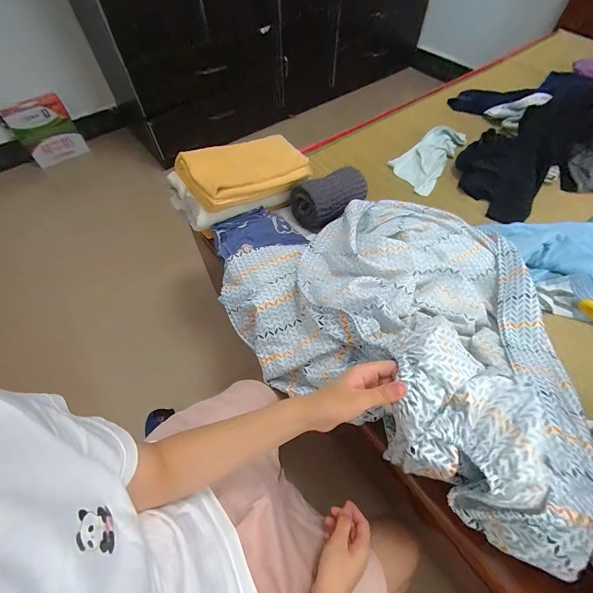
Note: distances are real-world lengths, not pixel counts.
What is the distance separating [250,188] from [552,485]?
689 mm

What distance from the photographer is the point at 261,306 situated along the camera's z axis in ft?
2.000

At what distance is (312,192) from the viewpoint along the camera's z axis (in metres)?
0.752

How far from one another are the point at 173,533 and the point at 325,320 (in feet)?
1.189

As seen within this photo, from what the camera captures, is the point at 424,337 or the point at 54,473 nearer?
the point at 54,473

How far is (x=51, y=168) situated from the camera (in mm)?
1530

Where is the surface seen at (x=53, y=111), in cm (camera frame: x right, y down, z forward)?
(-107.5, -81.8, 138.9)

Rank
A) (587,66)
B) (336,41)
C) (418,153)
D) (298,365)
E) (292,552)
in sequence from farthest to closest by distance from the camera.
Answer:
(336,41) → (587,66) → (418,153) → (298,365) → (292,552)

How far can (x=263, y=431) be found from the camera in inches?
14.00

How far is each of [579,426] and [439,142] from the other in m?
0.884

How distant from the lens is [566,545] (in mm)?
365

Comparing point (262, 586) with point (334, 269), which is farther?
point (334, 269)

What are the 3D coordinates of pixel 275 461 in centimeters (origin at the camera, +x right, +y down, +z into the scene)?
(-3.5, 28.4, 54.1)

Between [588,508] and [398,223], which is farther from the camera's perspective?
[398,223]

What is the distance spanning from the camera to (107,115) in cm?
161.5

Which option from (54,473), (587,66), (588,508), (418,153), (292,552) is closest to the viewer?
(54,473)

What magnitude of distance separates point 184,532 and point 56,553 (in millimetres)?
184

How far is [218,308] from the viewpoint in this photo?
1361 millimetres

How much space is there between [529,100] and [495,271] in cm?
84.5

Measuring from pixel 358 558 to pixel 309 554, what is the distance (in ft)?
0.278

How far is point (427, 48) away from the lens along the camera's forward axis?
2193mm

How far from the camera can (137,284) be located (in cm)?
159.9

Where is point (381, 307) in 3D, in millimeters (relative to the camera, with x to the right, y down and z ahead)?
(150, 19, 553)
